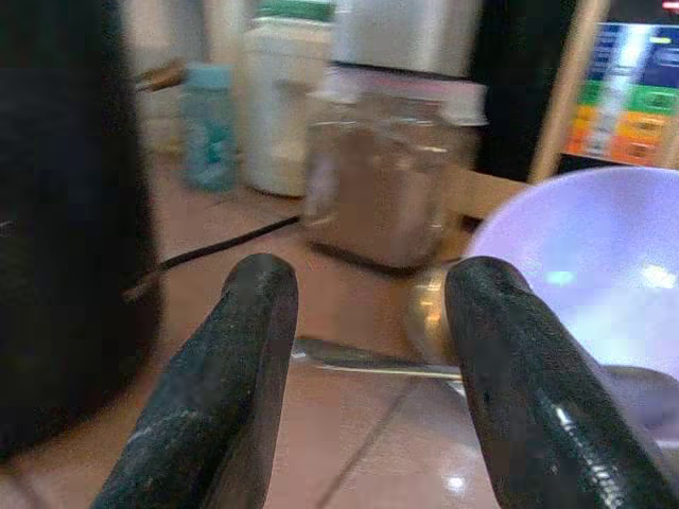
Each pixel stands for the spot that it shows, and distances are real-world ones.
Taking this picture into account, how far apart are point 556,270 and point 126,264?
22.1cm

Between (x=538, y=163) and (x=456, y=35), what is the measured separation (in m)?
0.140

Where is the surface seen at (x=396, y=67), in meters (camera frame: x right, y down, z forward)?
(0.034, -0.123, 0.273)

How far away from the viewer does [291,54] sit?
1.298 ft

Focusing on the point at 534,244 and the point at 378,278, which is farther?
the point at 378,278

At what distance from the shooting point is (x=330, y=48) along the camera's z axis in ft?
0.951

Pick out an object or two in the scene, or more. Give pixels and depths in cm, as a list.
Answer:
- bowl [594,256]: 23.6 cm
- spoon [361,362]: 22.0 cm

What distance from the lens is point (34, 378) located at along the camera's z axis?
0.158 metres

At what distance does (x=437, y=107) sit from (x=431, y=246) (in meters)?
0.103

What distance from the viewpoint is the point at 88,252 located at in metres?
0.162

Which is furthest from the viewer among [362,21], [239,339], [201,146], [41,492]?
[201,146]

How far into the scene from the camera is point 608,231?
233 mm

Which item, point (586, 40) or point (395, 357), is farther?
point (586, 40)

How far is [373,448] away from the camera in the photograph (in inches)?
7.43

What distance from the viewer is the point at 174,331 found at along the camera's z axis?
244 mm

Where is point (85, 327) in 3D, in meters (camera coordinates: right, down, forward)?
(-0.103, 0.028, 0.168)

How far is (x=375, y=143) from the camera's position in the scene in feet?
0.968

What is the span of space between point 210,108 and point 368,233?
0.232 m
